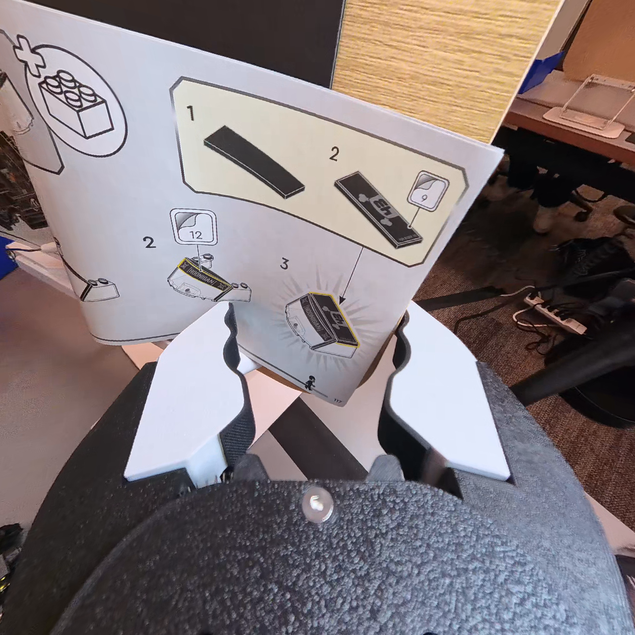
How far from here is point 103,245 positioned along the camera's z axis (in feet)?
0.35

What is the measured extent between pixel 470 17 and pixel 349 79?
0.03 metres

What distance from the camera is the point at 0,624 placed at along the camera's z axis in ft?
0.13

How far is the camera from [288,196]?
0.09 m

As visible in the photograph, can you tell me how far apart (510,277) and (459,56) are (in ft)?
5.63

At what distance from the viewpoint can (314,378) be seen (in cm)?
13.8

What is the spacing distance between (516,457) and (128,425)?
0.309ft

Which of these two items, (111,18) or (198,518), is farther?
(111,18)

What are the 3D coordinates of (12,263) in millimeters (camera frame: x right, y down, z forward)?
(-445, -79, 389)

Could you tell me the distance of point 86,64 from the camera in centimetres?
7.9

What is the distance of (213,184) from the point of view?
3.81 inches

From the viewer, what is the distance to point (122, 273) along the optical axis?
0.11 m

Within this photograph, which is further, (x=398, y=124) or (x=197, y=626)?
(x=398, y=124)

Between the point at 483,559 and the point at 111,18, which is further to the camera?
the point at 111,18

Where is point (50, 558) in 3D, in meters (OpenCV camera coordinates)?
(-0.046, 0.042, 0.046)

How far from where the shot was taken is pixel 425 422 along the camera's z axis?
68 millimetres

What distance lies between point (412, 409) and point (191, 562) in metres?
0.06
